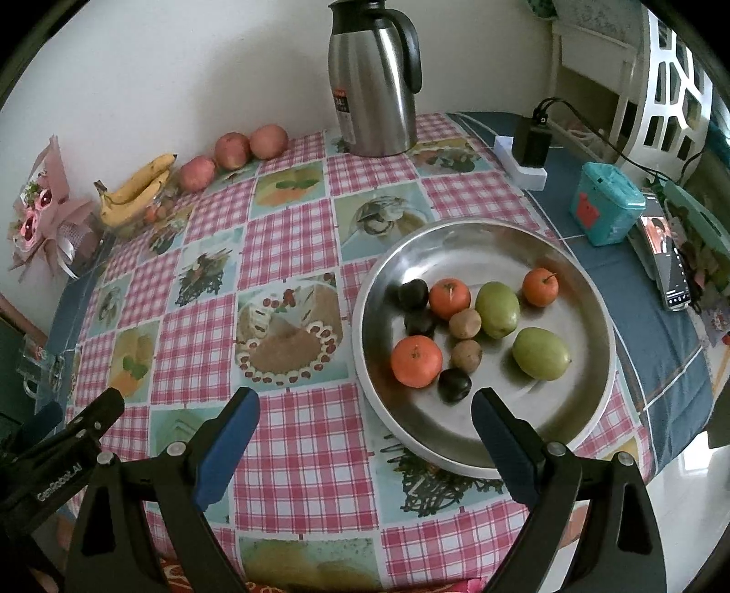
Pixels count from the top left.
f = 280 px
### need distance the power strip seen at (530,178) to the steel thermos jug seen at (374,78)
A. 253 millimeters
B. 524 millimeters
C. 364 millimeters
A. 253 millimeters

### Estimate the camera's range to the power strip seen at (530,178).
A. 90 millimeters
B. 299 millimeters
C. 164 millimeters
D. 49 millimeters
B. 299 millimeters

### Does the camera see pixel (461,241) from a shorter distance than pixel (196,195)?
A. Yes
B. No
A. Yes

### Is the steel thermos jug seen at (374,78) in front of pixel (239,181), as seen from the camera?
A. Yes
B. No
A. Yes

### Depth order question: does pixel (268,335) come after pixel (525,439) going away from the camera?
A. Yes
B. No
A. Yes

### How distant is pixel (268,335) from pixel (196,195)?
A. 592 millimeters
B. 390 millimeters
B. 390 millimeters

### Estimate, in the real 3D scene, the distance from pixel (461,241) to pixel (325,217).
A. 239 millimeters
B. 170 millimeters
B. 170 millimeters

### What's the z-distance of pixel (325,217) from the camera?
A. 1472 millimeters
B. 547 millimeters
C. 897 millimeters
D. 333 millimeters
D. 333 millimeters

